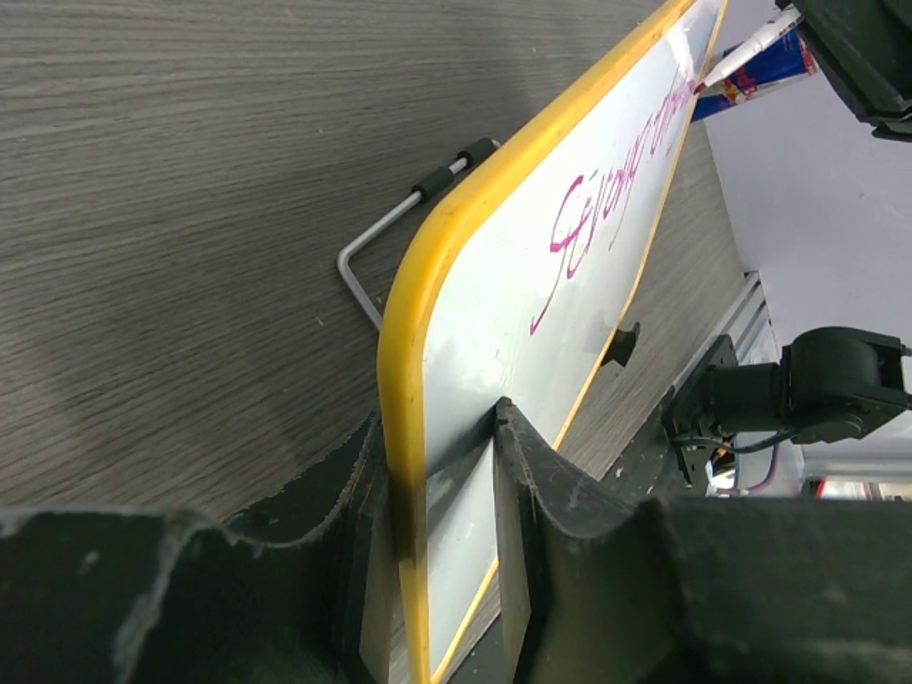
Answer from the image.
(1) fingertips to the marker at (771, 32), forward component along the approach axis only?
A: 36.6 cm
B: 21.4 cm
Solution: B: 21.4 cm
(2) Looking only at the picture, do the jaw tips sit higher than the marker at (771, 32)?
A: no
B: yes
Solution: A: no
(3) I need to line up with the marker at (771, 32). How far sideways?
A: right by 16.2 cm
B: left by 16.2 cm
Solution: A: right by 16.2 cm
